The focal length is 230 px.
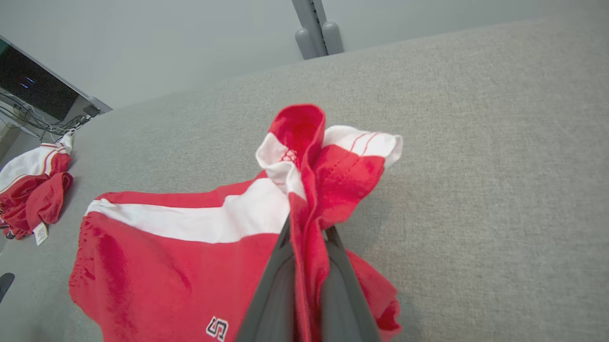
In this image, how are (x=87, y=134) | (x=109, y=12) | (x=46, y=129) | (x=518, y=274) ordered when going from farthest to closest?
(x=46, y=129), (x=109, y=12), (x=87, y=134), (x=518, y=274)

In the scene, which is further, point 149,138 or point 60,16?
point 60,16

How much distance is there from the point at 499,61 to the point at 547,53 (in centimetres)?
4.0

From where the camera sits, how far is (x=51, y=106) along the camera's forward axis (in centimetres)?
161.8

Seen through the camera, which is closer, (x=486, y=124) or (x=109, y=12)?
(x=486, y=124)

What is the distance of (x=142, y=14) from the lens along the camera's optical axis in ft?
1.982

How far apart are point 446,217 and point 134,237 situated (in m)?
0.261

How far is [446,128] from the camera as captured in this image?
7.79 inches

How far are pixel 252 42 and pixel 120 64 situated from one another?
514 mm

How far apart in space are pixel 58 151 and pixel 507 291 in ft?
2.194

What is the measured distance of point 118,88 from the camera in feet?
2.969

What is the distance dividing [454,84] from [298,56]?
543 millimetres

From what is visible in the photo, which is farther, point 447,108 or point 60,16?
point 60,16

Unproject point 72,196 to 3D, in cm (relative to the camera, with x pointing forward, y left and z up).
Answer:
(37.2, 38.1, -0.9)

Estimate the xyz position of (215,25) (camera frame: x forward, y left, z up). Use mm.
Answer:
(609, 235, 437)

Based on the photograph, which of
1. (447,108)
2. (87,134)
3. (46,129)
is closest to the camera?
(447,108)

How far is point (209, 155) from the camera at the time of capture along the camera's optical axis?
0.285 m

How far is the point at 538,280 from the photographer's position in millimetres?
136

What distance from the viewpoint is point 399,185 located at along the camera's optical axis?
189 millimetres

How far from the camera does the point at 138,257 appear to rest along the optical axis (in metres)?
0.202

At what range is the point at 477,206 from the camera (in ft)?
0.538

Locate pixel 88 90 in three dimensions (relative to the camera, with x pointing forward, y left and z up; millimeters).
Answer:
(942, 899, 420)

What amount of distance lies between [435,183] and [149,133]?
403 mm
